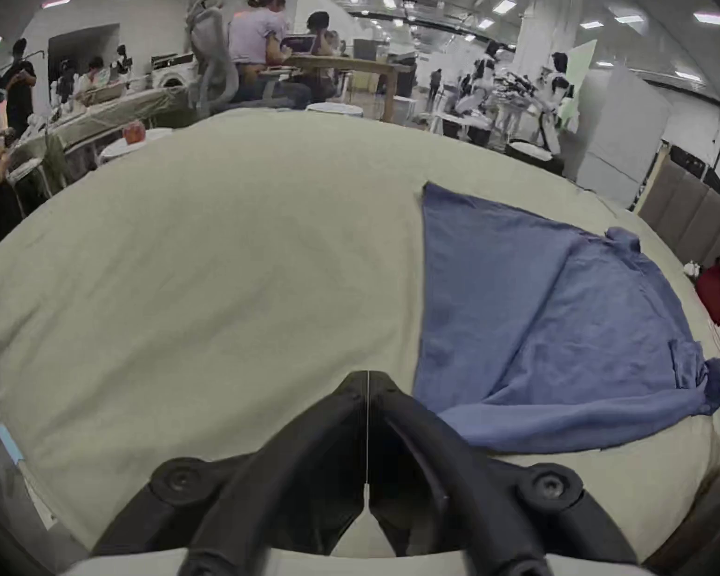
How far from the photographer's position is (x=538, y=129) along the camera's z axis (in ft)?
7.672

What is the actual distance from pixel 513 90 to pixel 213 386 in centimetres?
369.4

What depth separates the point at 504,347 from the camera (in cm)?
21.7

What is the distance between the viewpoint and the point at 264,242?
0.916 ft

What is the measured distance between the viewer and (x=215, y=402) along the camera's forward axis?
6.12 inches

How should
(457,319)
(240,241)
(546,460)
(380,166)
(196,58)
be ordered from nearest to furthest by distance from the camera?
(546,460) → (457,319) → (240,241) → (380,166) → (196,58)

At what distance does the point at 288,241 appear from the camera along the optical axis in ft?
0.934

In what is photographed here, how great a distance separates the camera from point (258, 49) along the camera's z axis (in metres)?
1.029

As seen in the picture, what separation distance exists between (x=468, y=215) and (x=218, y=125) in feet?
2.611

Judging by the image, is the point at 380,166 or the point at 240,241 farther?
the point at 380,166

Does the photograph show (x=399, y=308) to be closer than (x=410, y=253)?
Yes

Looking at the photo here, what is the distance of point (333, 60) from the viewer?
1.333m

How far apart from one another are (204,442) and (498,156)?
105.1cm

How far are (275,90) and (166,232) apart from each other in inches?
59.55

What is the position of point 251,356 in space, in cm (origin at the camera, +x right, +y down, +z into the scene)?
(-8.1, 5.2, 18.4)

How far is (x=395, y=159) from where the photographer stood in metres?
0.536

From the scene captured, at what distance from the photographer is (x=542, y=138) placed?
7.323 feet

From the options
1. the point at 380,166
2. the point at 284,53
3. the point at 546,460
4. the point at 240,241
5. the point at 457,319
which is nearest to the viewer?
the point at 546,460

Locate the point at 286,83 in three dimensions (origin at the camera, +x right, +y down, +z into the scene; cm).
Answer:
(-49.1, -130.5, 132.3)

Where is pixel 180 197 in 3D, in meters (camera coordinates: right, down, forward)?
(-0.277, -0.131, 0.329)

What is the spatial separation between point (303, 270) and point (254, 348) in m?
0.095

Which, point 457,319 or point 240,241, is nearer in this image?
point 457,319

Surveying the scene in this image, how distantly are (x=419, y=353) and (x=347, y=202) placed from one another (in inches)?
9.55
